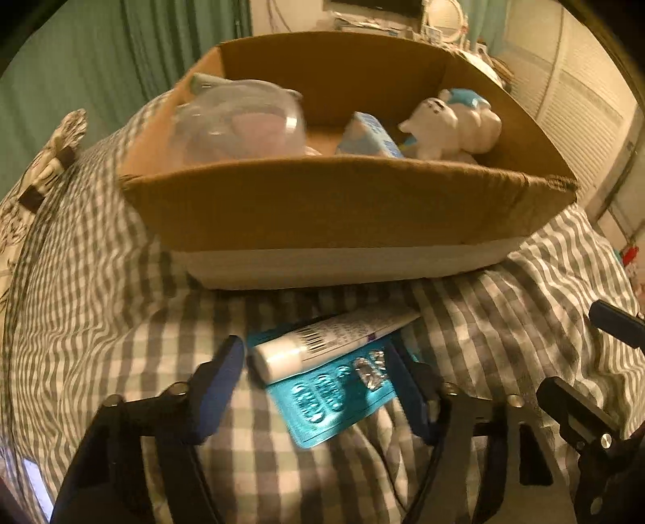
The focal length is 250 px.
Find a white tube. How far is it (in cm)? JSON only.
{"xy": [334, 343], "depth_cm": 11.6}
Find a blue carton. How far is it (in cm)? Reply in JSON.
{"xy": [369, 136], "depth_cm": 14.1}
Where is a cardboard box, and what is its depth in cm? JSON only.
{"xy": [346, 205], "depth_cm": 7.3}
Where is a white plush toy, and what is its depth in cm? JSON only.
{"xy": [448, 125], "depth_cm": 11.3}
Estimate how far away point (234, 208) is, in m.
0.07
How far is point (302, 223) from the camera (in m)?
0.08
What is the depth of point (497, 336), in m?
0.12
